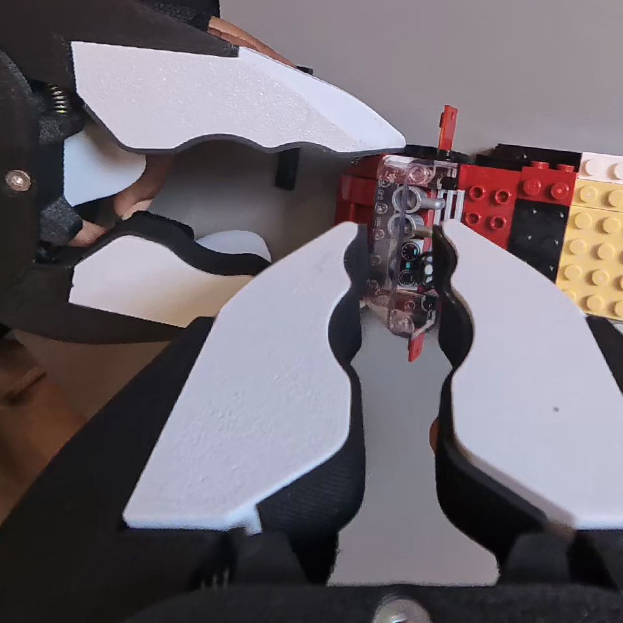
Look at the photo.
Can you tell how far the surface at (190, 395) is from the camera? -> About 8.5 centimetres
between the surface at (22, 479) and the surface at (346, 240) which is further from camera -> The surface at (22, 479)
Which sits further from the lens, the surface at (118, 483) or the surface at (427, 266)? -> The surface at (427, 266)
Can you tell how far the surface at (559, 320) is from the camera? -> About 8.8 centimetres
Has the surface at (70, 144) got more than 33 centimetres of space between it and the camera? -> Nope
